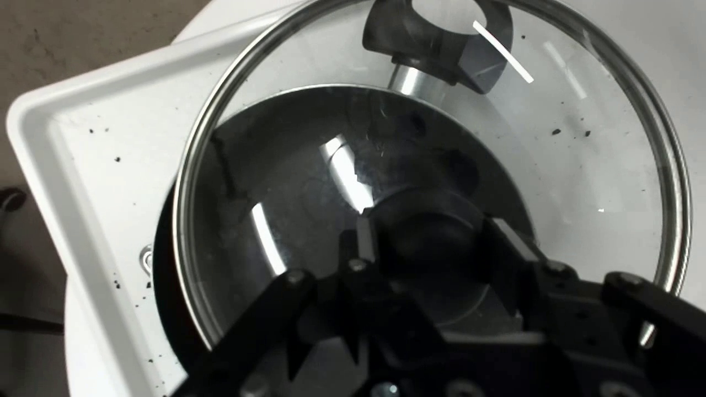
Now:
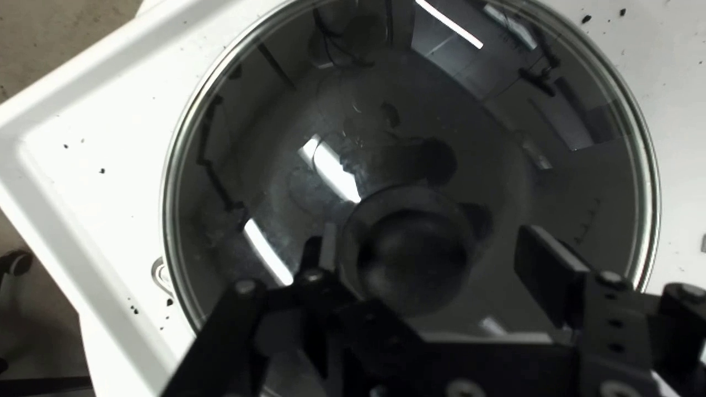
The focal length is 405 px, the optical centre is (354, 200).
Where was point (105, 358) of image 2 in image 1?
[81, 320]
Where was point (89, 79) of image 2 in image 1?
[125, 82]
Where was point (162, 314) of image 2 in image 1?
[141, 293]
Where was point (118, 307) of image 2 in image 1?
[104, 279]
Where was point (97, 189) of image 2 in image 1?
[111, 174]
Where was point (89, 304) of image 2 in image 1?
[79, 272]
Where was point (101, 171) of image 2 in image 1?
[117, 159]
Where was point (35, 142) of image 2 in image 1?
[65, 122]
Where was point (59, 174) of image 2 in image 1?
[79, 153]
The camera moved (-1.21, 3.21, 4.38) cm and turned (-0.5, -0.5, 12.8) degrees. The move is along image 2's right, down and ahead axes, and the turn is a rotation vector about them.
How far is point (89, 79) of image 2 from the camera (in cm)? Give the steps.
Match in image 1: (125, 82)
Lens distortion: small
Without the rotation = (125, 82) rotated by (0.5, 0.5, -12.8) degrees = (108, 132)
Disparity in y = 132 - 79 = 53 px
Pixels from centre = 132 - 200 = -68 px
Depth = (focal length * move down - pixels from centre * move ahead) / disparity = (405 * 3.21 - (-68) * 4.38) / 53 = (1300.05 - (-297.84)) / 53 = 1597.89 / 53 = 30.1 cm
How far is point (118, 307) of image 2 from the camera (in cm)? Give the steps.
Match in image 1: (104, 279)
Lens distortion: small
Without the rotation = (104, 279) rotated by (0.5, 0.5, -12.8) degrees = (132, 328)
Disparity in y = 328 - 307 = 21 px
Pixels from centre = 328 - 200 = 128 px
Depth = (focal length * move down - pixels from centre * move ahead) / disparity = (405 * 3.21 - 128 * 4.38) / 21 = (1300.05 - 560.64) / 21 = 739.41 / 21 = 35.2 cm
